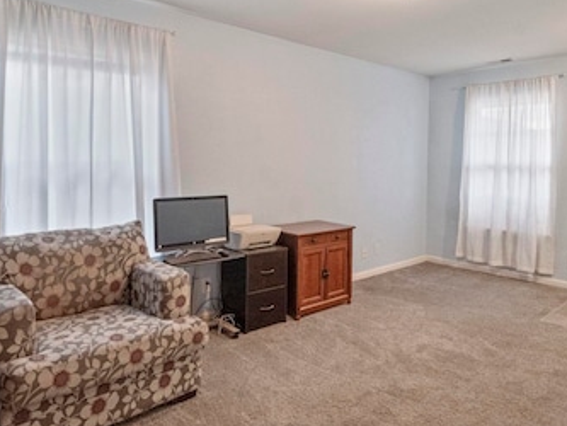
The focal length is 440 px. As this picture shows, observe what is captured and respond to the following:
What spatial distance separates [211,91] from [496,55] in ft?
9.95

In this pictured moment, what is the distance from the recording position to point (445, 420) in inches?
92.5

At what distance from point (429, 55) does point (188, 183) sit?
289 cm

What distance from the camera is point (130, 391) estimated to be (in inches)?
90.7

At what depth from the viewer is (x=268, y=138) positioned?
4073mm

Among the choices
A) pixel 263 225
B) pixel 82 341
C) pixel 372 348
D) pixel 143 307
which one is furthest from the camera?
pixel 263 225

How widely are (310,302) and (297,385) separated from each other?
126cm

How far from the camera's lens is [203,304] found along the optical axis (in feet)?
12.2

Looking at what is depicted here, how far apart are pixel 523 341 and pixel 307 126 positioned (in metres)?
2.63

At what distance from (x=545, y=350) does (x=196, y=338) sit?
2461 mm

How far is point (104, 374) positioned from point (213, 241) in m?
1.49

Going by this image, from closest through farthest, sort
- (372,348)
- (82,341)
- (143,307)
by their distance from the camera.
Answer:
(82,341) < (143,307) < (372,348)

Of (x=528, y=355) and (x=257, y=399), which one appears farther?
(x=528, y=355)

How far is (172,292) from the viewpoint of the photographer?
2.55 meters

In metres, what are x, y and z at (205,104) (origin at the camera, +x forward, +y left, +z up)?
(3.62, 0.64, 0.91)

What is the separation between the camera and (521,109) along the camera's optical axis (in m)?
4.72

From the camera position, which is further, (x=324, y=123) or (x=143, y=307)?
(x=324, y=123)

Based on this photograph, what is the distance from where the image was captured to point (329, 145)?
15.1 feet

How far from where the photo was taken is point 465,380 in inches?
108

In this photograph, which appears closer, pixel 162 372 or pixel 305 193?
pixel 162 372

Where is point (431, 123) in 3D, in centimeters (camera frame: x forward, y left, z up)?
(574, -200, 121)

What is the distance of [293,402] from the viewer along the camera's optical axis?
2.52 metres

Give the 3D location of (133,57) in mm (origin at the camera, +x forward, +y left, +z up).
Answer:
(3147, 1068, 1131)
